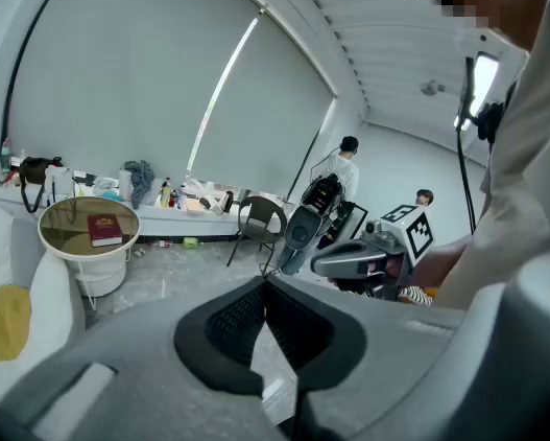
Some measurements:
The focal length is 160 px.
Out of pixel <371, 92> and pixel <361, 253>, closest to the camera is pixel <361, 253>.
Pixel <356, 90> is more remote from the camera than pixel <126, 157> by 99 centimetres.
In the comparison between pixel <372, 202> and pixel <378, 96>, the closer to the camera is pixel <378, 96>.
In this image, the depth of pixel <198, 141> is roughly 126 centimetres.
